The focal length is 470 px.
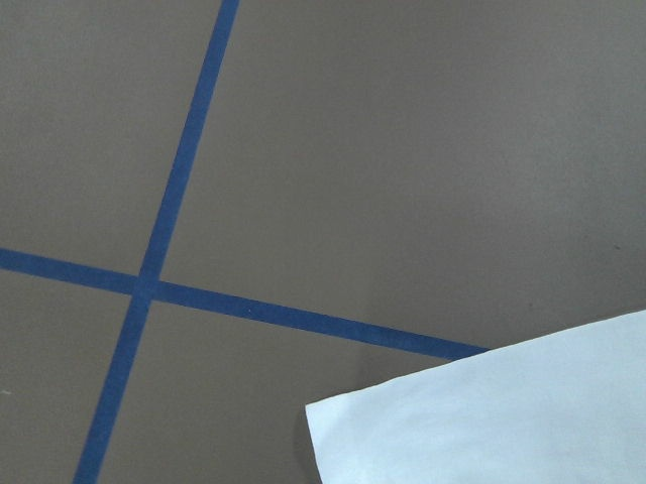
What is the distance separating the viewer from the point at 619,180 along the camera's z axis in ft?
0.89

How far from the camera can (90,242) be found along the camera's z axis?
0.22 m

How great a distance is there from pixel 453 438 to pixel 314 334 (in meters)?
0.08

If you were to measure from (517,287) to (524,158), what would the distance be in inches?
2.99

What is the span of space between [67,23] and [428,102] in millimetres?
203

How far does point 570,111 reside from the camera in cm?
28.0

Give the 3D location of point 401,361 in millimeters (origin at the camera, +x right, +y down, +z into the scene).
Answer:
(38, 57, 228)

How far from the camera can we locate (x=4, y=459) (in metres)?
0.20

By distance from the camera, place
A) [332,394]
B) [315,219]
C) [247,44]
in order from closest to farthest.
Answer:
[332,394]
[315,219]
[247,44]

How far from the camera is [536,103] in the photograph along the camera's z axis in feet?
0.91

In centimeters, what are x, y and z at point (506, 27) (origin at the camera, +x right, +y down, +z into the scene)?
(11.3, -13.5, 29.1)

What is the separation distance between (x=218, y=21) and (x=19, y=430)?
0.743ft

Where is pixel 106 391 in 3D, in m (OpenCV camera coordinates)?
(-0.096, 0.065, 0.207)

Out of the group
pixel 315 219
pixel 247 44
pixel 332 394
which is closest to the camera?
pixel 332 394

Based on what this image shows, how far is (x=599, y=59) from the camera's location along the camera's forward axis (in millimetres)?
294

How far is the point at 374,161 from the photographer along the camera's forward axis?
10.01 inches

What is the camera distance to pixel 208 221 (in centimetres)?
23.4

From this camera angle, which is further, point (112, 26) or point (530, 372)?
point (112, 26)

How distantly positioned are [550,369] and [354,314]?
0.324 ft

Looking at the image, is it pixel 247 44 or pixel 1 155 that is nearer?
pixel 1 155

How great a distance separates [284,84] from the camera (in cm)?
26.0

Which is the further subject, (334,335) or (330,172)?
(330,172)

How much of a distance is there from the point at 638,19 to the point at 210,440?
1.194 ft
